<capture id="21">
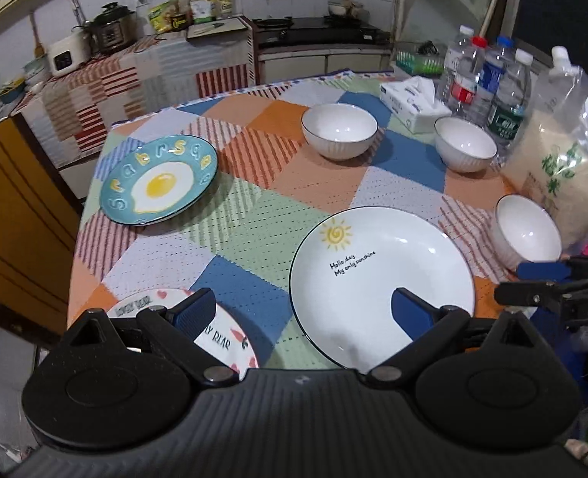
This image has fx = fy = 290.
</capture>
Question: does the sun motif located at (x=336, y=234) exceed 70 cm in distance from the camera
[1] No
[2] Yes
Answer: 1

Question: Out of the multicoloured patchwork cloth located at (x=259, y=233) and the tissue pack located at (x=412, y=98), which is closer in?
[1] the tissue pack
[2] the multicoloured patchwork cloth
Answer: 2

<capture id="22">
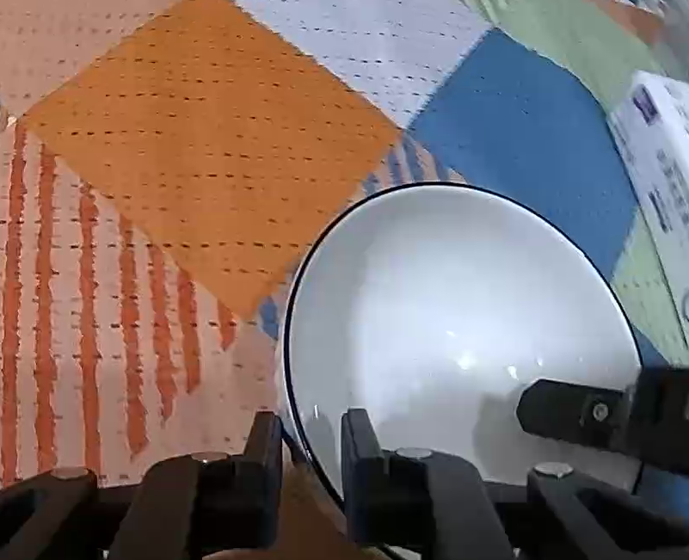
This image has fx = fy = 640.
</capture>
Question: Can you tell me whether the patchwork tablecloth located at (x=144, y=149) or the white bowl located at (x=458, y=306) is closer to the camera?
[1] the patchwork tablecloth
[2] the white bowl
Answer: 2

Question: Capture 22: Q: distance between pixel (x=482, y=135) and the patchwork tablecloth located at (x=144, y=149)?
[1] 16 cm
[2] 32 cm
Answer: 1

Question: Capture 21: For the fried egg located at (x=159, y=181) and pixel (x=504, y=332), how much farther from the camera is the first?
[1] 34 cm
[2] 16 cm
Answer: 1

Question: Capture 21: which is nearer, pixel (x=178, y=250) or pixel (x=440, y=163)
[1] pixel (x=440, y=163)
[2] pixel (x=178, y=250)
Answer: 2

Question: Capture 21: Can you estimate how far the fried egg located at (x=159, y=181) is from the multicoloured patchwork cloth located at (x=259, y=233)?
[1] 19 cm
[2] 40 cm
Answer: 1

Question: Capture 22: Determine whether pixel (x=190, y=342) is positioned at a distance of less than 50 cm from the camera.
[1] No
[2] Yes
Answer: 2

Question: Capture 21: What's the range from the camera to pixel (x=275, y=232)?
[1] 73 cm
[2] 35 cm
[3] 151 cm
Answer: 2

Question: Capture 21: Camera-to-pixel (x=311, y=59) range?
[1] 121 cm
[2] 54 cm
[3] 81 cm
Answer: 1

